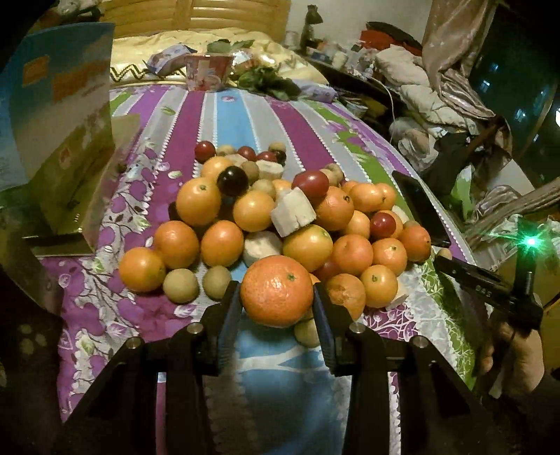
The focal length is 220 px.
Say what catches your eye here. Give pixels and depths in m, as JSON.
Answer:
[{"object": "large orange", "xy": [276, 294], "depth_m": 0.100}]

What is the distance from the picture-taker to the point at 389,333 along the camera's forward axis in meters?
0.166

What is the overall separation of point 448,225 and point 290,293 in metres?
0.370

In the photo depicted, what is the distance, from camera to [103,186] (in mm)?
151

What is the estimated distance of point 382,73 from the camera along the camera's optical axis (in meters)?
1.090

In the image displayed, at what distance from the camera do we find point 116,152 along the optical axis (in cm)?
18.0

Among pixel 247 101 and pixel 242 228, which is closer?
pixel 242 228

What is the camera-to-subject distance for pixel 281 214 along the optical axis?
0.148m

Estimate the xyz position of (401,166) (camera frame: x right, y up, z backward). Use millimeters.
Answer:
(260, 144, -392)

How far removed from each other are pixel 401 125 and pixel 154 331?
5.100ft

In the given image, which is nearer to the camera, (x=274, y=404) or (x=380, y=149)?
(x=274, y=404)

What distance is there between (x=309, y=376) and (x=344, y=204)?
0.143 meters

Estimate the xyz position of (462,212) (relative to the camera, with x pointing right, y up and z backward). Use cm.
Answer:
(104.7, 12.2, -89.7)

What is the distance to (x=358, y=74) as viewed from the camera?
95.8 centimetres

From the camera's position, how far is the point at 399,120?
114.3 centimetres

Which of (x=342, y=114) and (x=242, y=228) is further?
(x=342, y=114)

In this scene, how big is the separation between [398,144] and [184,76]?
1264 millimetres

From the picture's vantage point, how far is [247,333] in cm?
14.4
